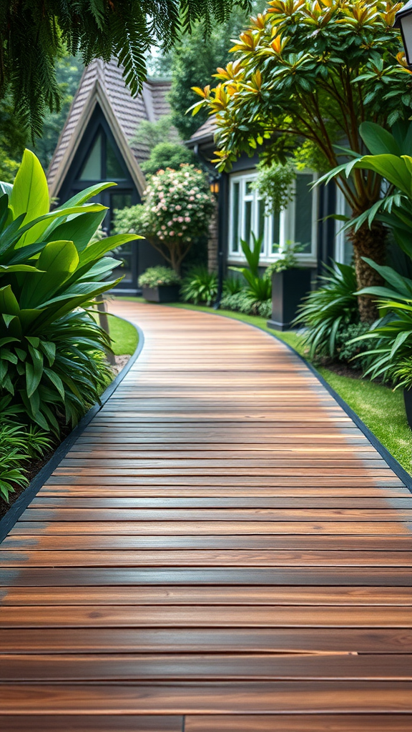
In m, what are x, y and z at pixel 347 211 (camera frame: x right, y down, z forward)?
(2.04, -2.24, 10.30)

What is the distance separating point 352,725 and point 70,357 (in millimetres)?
3319

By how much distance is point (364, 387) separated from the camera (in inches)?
239

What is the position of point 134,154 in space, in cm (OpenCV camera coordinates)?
(-168, -497, 1669)

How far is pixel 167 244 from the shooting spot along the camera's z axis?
1535cm

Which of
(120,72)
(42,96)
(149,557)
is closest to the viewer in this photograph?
(149,557)

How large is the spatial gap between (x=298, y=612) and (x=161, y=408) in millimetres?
3053

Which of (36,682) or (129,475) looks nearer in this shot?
(36,682)

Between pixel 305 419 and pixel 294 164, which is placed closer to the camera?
pixel 305 419

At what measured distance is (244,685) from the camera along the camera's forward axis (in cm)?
193

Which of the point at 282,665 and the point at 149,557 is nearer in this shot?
the point at 282,665

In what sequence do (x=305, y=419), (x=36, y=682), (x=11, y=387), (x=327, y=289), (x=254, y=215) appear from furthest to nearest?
(x=254, y=215) > (x=327, y=289) > (x=305, y=419) > (x=11, y=387) > (x=36, y=682)

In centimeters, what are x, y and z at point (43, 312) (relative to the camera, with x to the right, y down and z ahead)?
(-97, -32, 423)

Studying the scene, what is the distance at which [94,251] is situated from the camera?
14.8 feet

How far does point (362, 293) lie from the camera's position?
18.1 feet

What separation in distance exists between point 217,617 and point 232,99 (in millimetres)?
5344

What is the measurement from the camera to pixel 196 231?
1455cm

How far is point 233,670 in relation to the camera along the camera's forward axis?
6.55 ft

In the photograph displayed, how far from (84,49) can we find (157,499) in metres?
2.04

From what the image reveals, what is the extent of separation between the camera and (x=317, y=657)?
2059mm

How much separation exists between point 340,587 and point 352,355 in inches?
178

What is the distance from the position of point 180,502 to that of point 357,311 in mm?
4374

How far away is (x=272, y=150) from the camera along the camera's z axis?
796cm
